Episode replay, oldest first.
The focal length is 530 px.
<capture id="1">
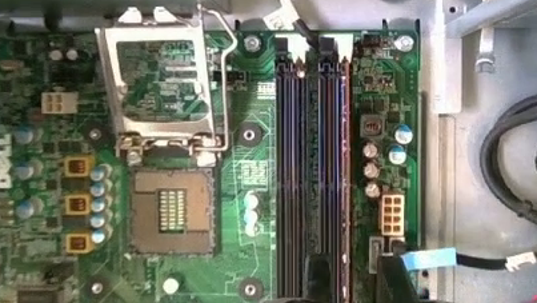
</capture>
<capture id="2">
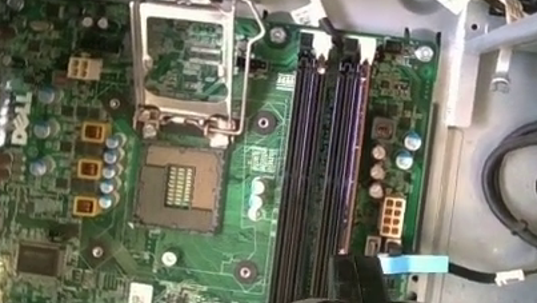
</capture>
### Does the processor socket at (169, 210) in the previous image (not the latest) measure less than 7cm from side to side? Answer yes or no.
yes

